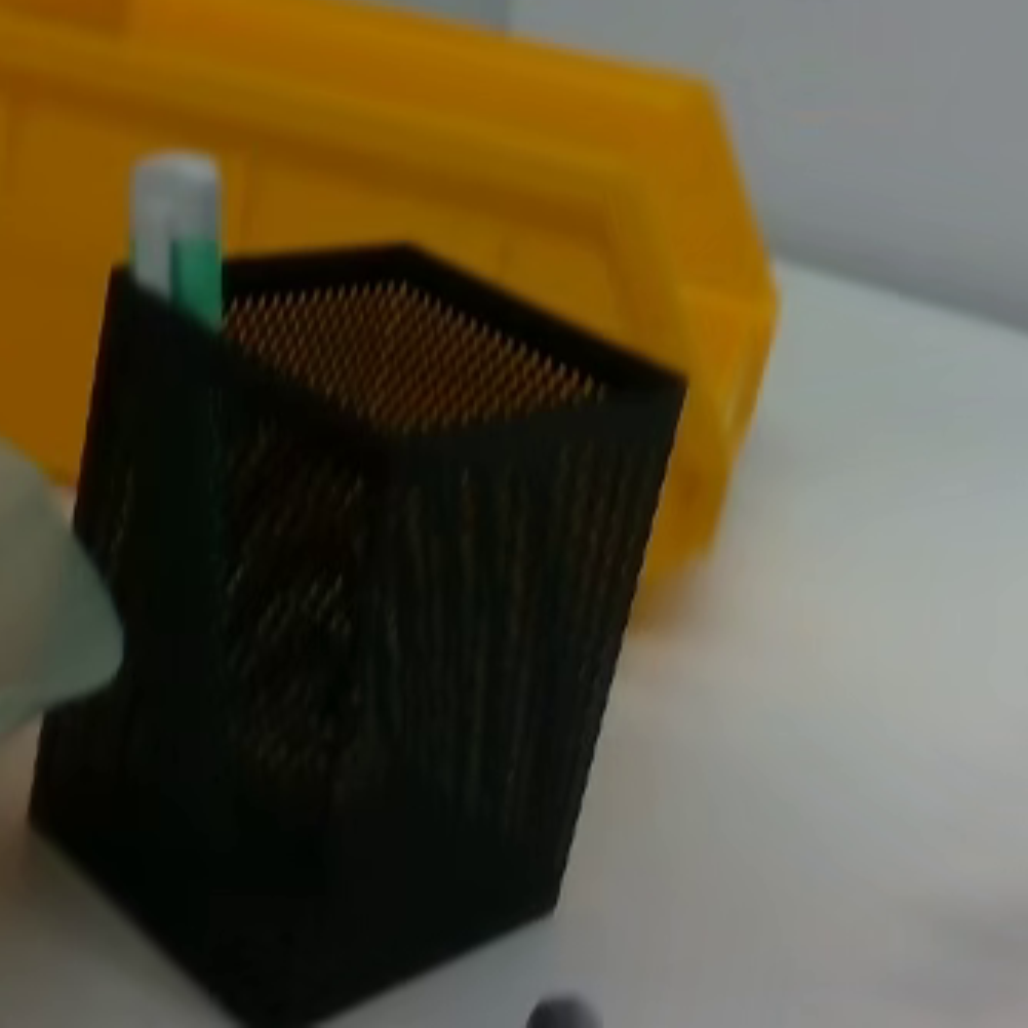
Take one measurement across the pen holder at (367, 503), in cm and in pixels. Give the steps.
Real size ≈ 8.8 cm
Opposite edges: (112, 585), (603, 702)
Size in pixels = sqrt((603 - 112)^2 + (702 - 585)^2) = 505 px
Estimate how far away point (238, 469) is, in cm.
28.8
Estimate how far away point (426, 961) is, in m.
0.32
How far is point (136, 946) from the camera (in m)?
0.32
